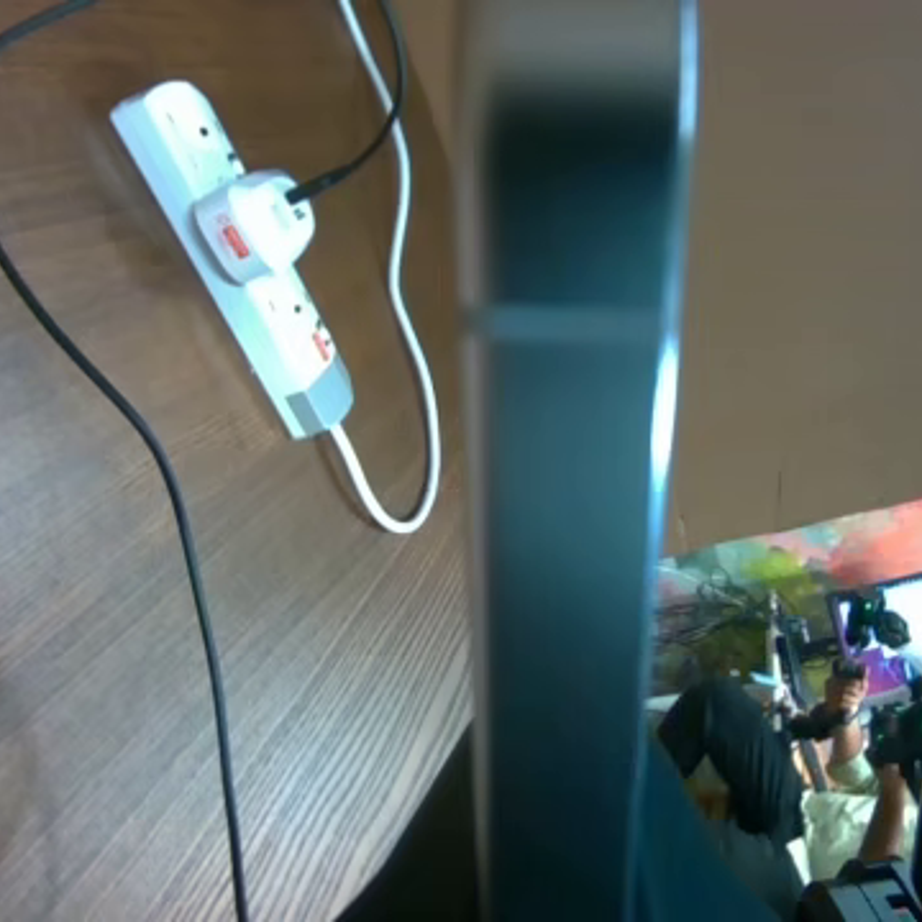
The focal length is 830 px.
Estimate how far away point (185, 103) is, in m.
0.440
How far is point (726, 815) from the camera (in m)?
1.799
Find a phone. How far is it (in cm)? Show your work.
Pixel: (574, 385)
Endpoints: (485, 457), (669, 463)
Size in the image = √((669 - 485)² + (463 - 457)²) = 184 px
Real size ≈ 1.0 cm
Depth = focal length × real size / size in the image = 830 × 1.0 / 184 = 4.5 cm
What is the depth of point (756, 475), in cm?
91.1
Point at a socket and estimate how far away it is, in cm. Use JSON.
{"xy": [295, 341], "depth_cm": 48.4}
